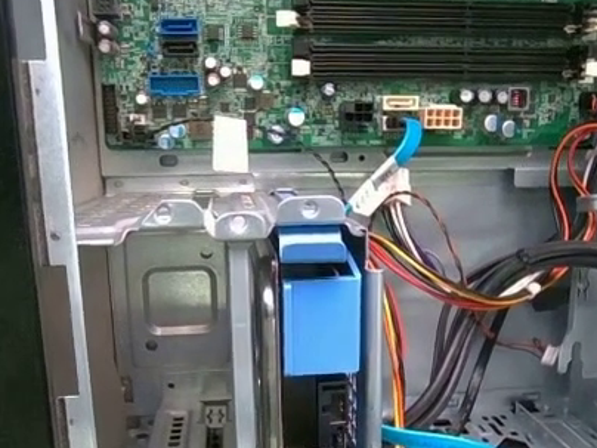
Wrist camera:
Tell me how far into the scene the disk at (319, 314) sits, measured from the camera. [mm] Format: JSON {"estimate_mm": 156}
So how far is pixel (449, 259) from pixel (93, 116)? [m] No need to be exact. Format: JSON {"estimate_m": 0.20}
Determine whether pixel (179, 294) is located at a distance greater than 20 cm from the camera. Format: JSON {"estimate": true}
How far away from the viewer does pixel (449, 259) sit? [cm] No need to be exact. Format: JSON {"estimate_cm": 32}
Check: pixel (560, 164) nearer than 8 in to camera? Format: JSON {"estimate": false}
